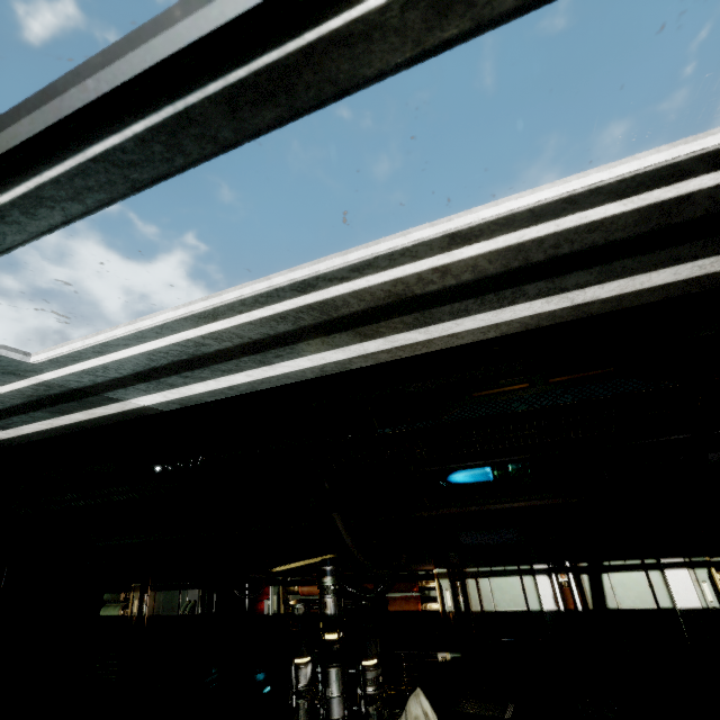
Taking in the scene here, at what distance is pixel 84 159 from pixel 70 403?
3.74ft

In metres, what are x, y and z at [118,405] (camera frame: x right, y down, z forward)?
(-0.91, 0.17, 1.35)

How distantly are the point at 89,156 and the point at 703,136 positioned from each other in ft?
2.84

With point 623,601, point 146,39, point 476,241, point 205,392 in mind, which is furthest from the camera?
point 623,601

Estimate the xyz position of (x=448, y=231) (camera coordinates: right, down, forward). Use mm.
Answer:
(159, -232, 647)

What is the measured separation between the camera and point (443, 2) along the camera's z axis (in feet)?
1.15

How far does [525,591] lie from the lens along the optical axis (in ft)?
19.5

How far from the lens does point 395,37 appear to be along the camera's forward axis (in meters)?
0.37

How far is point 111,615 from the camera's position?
8.55m

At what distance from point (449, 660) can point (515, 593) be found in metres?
1.57

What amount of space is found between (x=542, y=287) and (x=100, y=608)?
12112mm

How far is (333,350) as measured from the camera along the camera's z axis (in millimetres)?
1076

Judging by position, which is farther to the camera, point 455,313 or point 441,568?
point 441,568

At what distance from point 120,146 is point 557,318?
3.42ft

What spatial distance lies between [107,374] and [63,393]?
254 mm

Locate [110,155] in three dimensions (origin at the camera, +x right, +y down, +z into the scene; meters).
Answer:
(-0.32, -0.26, 0.46)

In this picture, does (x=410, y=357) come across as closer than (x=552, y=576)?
Yes

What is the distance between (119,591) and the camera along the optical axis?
28.6 ft

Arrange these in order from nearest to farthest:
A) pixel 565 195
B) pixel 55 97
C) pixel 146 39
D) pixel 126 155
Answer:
1. pixel 146 39
2. pixel 55 97
3. pixel 126 155
4. pixel 565 195

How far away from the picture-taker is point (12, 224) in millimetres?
544

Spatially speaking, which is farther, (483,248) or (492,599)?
(492,599)

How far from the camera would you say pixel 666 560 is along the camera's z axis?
5.45 meters

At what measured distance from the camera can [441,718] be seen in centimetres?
526
